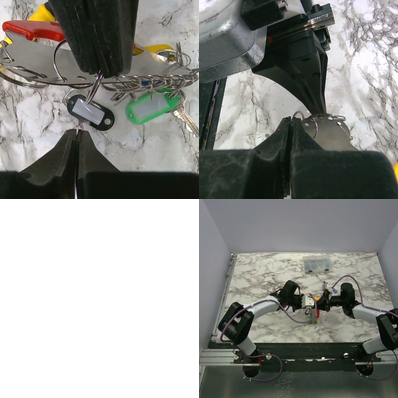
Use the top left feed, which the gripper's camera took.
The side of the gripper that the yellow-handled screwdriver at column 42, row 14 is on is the left.
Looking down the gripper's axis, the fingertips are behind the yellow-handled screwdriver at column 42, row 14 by twelve centimetres.
